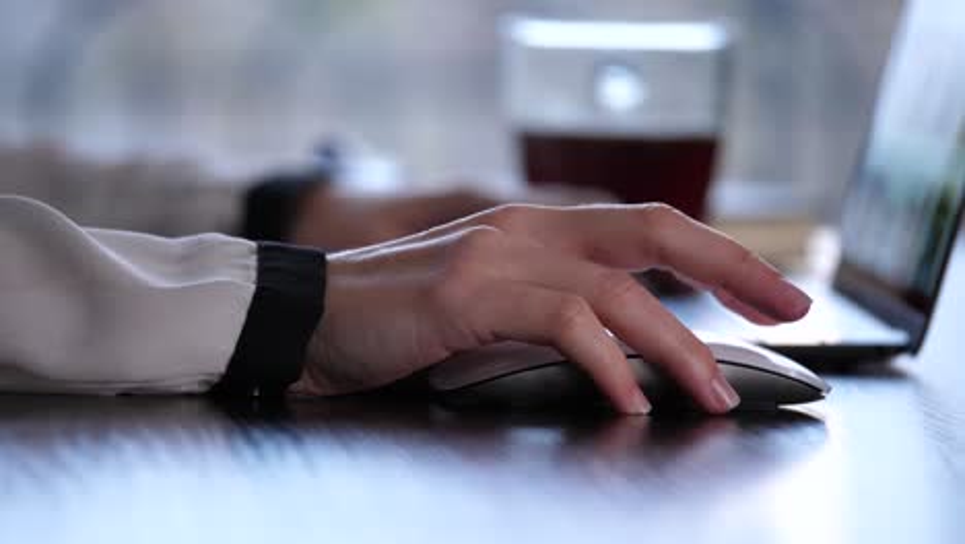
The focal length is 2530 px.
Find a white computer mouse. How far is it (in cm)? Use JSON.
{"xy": [572, 384], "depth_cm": 63.9}
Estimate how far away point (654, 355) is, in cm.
63.2
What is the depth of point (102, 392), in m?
0.65
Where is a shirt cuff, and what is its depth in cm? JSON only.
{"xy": [277, 322], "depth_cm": 64.4}
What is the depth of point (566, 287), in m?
0.64
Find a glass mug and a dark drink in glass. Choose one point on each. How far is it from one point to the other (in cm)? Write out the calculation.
Glass mug: pixel (619, 106), depth ≈ 111.7 cm
Dark drink in glass: pixel (625, 165), depth ≈ 108.7 cm
Gap in the image plane ≈ 2.8 cm
Depth gap = 111.7 − 108.7 = 3.0 cm
Straight-line distance = √(gap in the image plane² + depth gap²) = √(2.8² + 3.0²) = 4.1 cm
